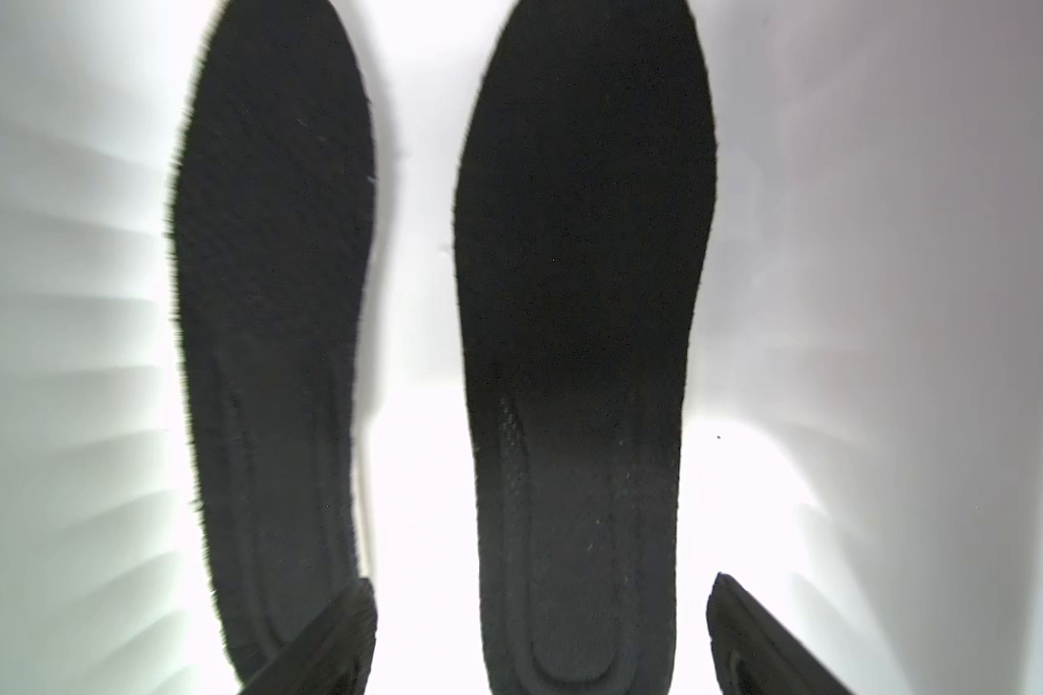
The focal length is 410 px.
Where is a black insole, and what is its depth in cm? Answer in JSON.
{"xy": [275, 183], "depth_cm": 12.8}
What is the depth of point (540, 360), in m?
0.127
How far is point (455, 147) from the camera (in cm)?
13.1
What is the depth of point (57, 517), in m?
0.123
